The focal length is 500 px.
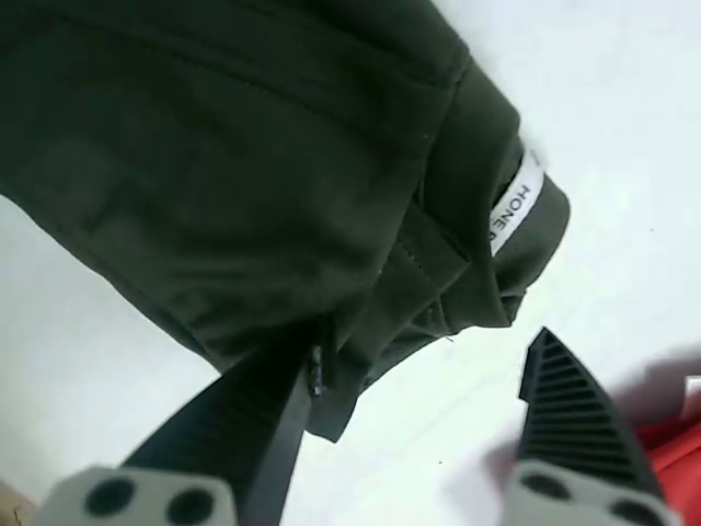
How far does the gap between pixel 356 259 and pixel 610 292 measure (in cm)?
9.6

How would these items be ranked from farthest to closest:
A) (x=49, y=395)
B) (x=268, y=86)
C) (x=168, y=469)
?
(x=49, y=395)
(x=268, y=86)
(x=168, y=469)

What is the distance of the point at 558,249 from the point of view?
16.4 cm

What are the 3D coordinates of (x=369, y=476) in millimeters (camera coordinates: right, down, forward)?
(10, 84, 192)

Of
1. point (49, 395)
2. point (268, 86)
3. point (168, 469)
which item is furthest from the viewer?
point (49, 395)

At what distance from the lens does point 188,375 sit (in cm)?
17.2

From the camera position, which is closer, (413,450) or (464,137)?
(464,137)

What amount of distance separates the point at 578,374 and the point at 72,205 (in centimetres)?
13.0

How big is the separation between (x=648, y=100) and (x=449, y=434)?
0.13 m

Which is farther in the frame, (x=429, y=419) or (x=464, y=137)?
(x=429, y=419)

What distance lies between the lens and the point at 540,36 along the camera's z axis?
142mm

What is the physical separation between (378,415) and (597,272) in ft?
0.30

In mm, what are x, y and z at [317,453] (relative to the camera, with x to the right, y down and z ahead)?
(-10, 73, 187)

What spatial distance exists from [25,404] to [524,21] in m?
0.20

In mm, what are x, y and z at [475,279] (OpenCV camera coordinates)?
(39, 7, 146)

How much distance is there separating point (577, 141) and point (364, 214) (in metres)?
0.07

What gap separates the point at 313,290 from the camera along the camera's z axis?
0.451 feet

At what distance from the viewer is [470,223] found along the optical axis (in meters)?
0.14

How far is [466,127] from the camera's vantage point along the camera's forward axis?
0.13 m

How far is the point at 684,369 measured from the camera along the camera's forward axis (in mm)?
185

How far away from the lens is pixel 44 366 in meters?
0.17

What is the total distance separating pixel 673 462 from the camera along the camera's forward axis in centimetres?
16.8
